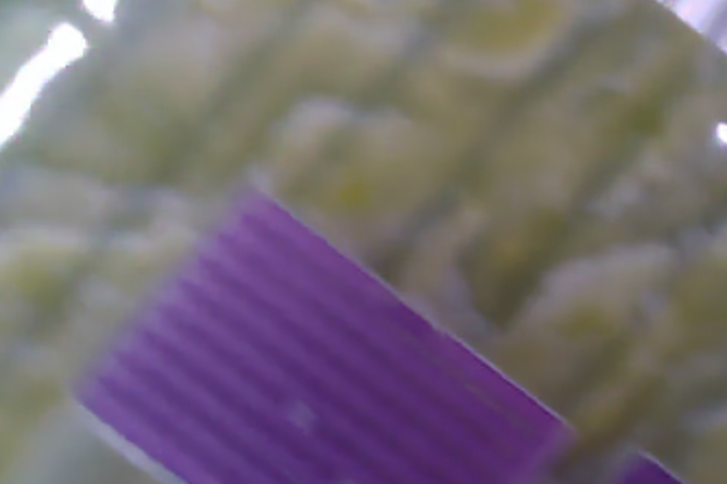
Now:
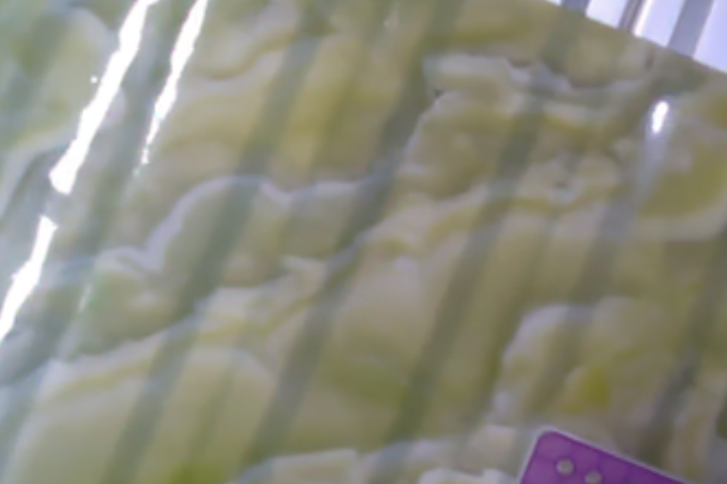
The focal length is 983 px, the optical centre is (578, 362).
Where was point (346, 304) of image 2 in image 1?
[144, 44]
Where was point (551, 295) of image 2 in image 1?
[340, 91]
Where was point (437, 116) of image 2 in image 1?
out of view
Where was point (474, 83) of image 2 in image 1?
out of view
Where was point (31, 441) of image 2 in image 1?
out of view
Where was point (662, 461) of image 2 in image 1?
[400, 275]
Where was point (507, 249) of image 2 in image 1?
[311, 36]
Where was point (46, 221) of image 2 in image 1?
out of view
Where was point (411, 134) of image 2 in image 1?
out of view
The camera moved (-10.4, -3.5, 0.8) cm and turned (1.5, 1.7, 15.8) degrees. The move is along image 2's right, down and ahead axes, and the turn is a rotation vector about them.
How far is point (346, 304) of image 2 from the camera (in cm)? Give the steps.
In image 1: (144, 44)
Lens distortion: small
Without the rotation = (144, 44) rotated by (-1.5, -1.7, -15.8) degrees = (44, 202)
Parallax in x = 44 - 346 = -302 px
Pixels from centre = 44 - 578 = -534 px
Depth = (focal length * move right - pixels from centre * move ahead) / parallax = (983 * (-10.4) - (-534) * 0.8) / (-302) = (-10223.2 - (-427.2)) / (-302) = -9796 / (-302) = 32.4 cm
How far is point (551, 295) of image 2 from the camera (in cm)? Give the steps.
In image 1: (340, 91)
Lens distortion: small
Without the rotation = (340, 91) rotated by (-1.5, -1.7, -15.8) degrees = (249, 195)
Parallax in x = 249 - 551 = -302 px
Pixels from centre = 249 - 578 = -329 px
Depth = (focal length * move right - pixels from centre * move ahead) / parallax = (983 * (-10.4) - (-329) * 0.8) / (-302) = (-10223.2 - (-263.2)) / (-302) = -9960 / (-302) = 33.0 cm
